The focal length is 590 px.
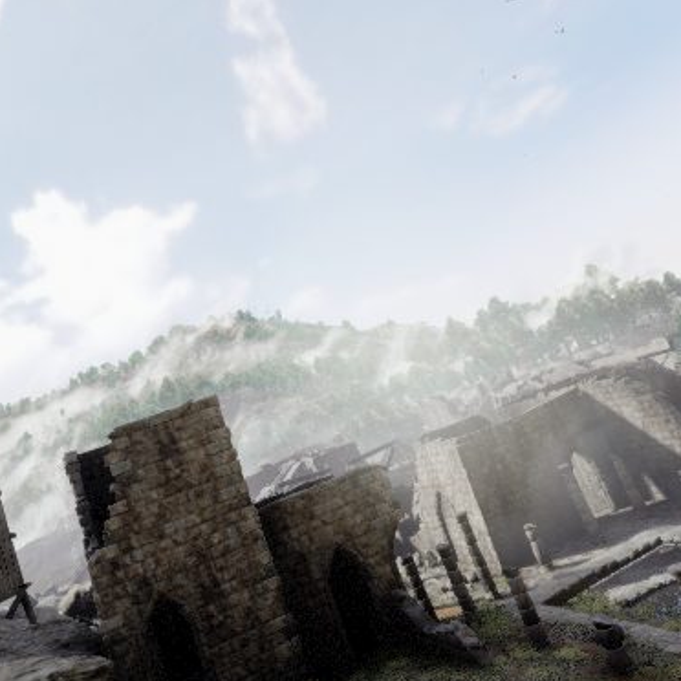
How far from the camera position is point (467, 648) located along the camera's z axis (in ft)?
67.6

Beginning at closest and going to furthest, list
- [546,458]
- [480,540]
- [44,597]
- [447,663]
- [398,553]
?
1. [447,663]
2. [480,540]
3. [546,458]
4. [398,553]
5. [44,597]

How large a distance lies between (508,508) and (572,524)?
4.12 m

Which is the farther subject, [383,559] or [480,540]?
[480,540]

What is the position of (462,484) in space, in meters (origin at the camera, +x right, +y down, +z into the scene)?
(6.24, 7.77, 34.50)

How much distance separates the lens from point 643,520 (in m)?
34.5

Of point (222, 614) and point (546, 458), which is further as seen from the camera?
point (546, 458)

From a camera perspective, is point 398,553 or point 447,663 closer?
point 447,663

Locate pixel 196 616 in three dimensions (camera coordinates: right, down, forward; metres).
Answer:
(-5.01, 9.26, 20.11)

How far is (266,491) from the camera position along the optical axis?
2776 inches

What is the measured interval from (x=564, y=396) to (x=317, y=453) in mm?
35385

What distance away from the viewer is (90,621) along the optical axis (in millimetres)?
33015

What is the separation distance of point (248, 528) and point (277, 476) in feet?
169

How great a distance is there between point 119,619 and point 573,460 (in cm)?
2904

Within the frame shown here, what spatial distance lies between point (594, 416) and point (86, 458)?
2957 centimetres

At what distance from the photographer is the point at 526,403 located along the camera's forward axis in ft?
143

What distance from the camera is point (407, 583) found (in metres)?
37.0

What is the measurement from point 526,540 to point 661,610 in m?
10.6

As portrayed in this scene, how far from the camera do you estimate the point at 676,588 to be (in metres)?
26.1

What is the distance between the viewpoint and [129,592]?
19463 millimetres

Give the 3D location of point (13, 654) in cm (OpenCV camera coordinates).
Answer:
(-1264, 1208, 2187)

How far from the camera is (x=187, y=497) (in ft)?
68.6

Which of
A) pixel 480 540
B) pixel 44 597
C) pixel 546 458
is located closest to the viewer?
pixel 480 540
